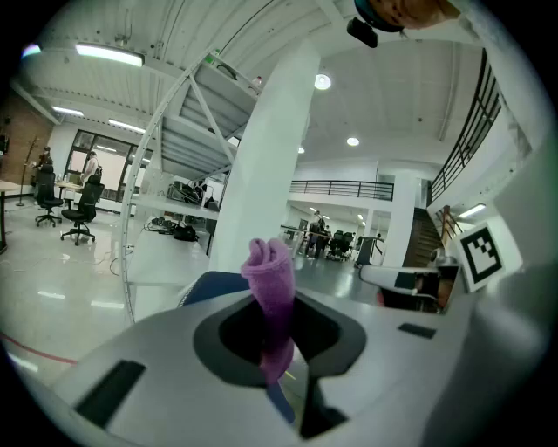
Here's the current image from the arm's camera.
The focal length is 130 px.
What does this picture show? A gripper holds a rolled or folded purple cloth in a large, bright workspace with metal shelves, office chairs, a white pillar and an upper level with railings.
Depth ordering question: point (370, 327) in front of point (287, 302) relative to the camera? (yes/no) Yes
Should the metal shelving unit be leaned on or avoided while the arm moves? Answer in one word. Avoided
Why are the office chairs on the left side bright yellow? They're black, not yellow.
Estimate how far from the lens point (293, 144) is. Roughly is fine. Approx. 64 cm
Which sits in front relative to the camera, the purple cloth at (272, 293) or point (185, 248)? The purple cloth at (272, 293)
